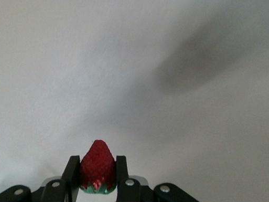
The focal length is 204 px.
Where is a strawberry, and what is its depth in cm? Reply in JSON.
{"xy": [97, 162], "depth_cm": 14.2}
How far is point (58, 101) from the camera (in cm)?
28.8
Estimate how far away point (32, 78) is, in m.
0.287
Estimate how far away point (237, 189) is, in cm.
25.7
